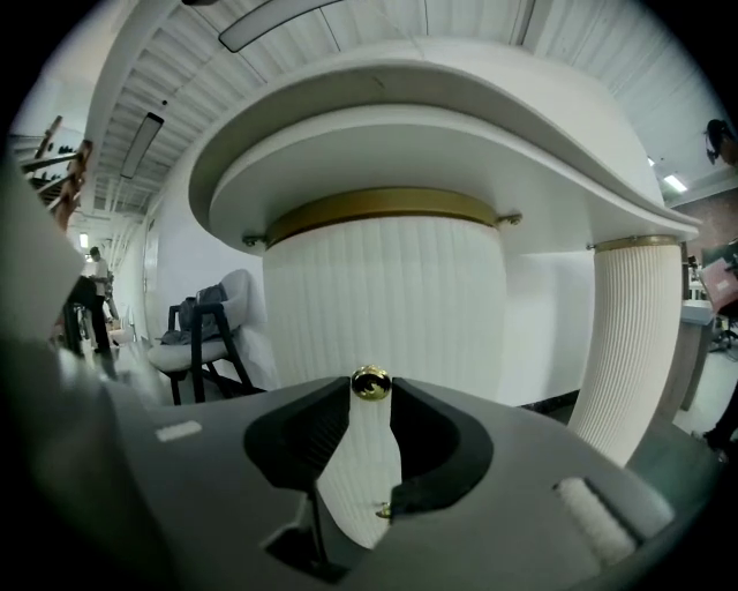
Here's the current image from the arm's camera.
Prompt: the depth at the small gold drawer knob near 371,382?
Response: Roughly 4.1 in.

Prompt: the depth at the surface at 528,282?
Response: Roughly 20.7 in.

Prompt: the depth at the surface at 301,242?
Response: Roughly 4.6 in.

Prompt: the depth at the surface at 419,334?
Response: Roughly 4.2 in.

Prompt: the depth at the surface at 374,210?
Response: Roughly 4.2 in.

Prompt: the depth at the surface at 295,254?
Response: Roughly 4.7 in.

